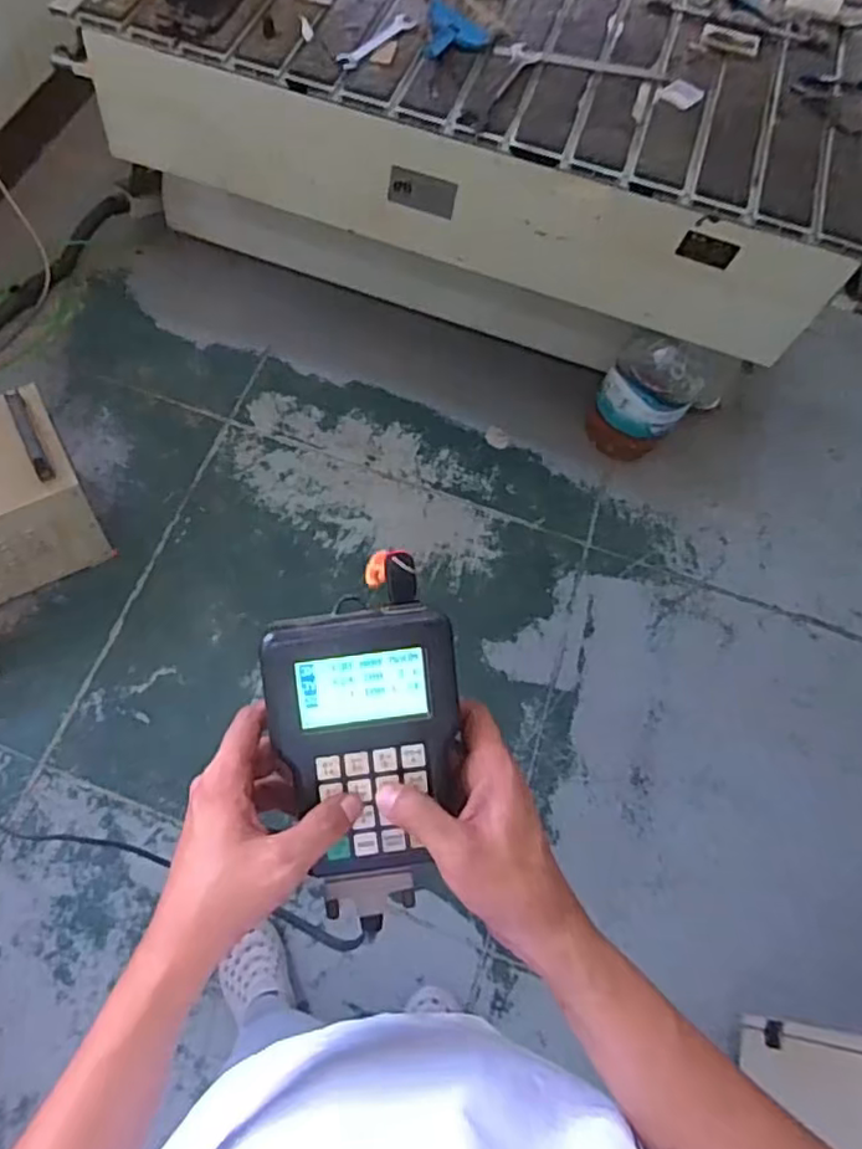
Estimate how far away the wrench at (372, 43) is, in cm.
130.2
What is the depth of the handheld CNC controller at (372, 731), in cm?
42.7
